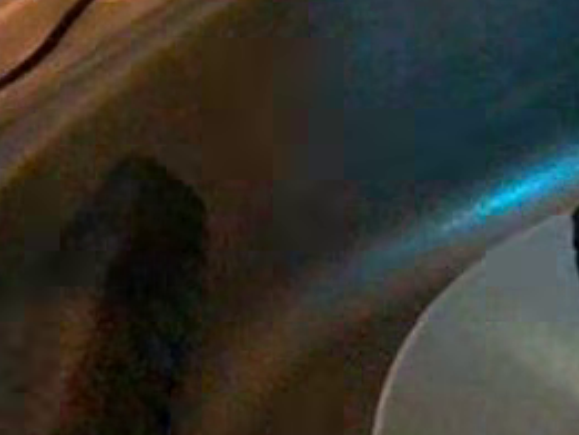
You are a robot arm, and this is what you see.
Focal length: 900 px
Is the gap between the camera and point (307, 16) smaller than 50 centimeters? Return a boolean.

True

I'm trying to figure out if point (34, 338) or point (553, 105) is closer to the camera. Which?

Point (34, 338).

Tell me how far it is between point (460, 27) and point (34, 338). Round it.

About 34 centimeters.

State how much farther from the camera point (249, 334) is than point (49, 382). Round it.

About 39 centimeters.

How far back from the lens is point (371, 14)? Round it.

About 38 centimeters.

How far is it from point (553, 105) over to point (49, 382)? Round it.

About 37 centimeters.

please estimate depth for point (460, 27)
Round it.

About 38 centimeters.

